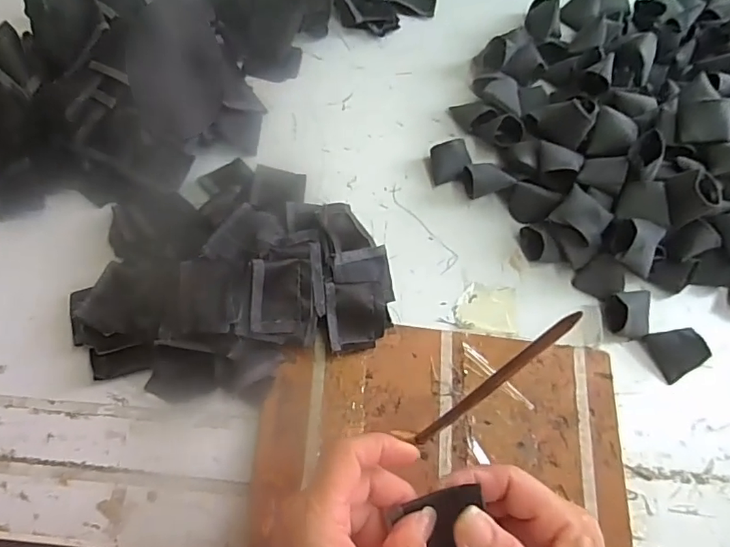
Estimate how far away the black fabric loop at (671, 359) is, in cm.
42.2
